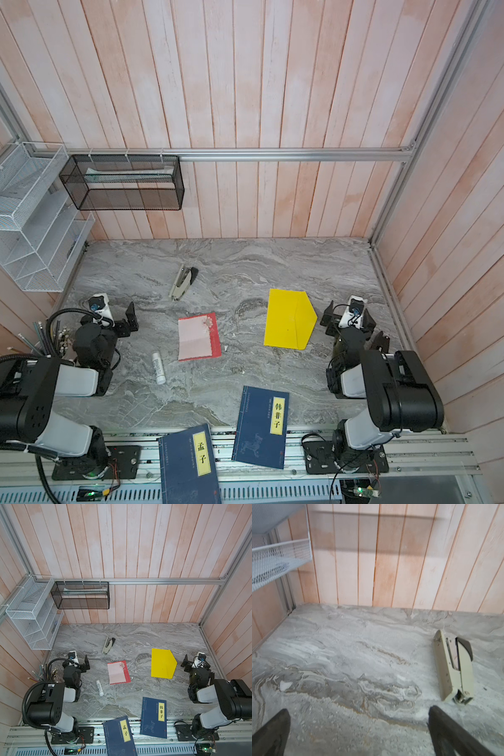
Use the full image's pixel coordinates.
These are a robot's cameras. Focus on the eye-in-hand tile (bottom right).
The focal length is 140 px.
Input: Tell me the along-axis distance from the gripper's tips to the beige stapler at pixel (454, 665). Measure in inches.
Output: 5.3 inches.
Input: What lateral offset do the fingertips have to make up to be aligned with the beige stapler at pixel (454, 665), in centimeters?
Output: 16.9 centimeters to the right.
